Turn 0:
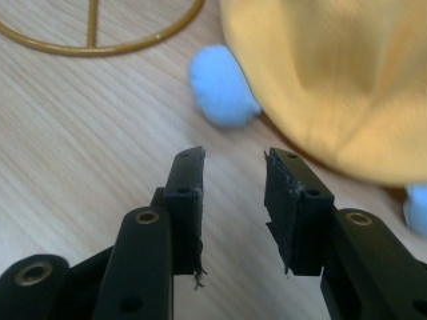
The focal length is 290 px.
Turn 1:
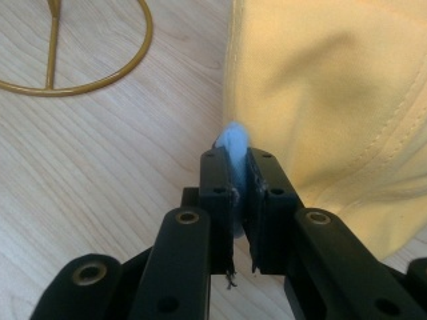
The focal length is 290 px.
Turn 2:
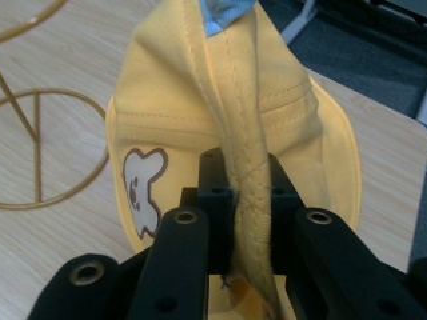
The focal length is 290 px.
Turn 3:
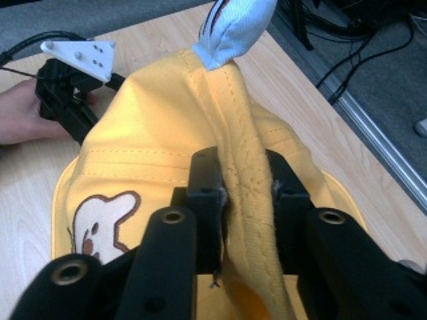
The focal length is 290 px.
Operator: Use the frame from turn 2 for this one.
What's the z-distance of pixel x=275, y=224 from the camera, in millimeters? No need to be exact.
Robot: ~80 millimetres.
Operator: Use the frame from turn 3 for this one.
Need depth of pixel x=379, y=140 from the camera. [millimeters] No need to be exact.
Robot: ~1188 millimetres.
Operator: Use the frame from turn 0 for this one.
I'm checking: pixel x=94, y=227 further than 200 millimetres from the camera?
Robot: No.
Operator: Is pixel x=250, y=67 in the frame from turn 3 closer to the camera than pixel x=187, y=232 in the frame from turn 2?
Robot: No.
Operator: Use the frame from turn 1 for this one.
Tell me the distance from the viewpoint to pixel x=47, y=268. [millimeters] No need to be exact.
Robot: ~170 millimetres.
